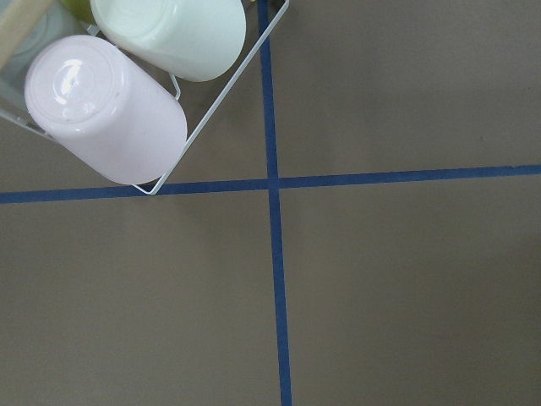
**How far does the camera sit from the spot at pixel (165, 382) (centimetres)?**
The camera sees the spot at pixel (165, 382) at a depth of 35.4 centimetres.

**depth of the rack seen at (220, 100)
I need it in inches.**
The distance between the lens and the rack seen at (220, 100) is 14.4 inches.

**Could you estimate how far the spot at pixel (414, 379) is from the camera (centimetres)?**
In this image, the depth of the spot at pixel (414, 379) is roughly 36.6 centimetres.

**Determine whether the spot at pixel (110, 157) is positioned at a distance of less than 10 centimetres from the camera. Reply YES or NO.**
NO

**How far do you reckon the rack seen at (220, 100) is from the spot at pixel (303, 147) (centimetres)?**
The distance of the rack seen at (220, 100) from the spot at pixel (303, 147) is about 8.9 centimetres.

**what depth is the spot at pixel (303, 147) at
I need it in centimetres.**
The estimated depth of the spot at pixel (303, 147) from the camera is 37.1 centimetres.

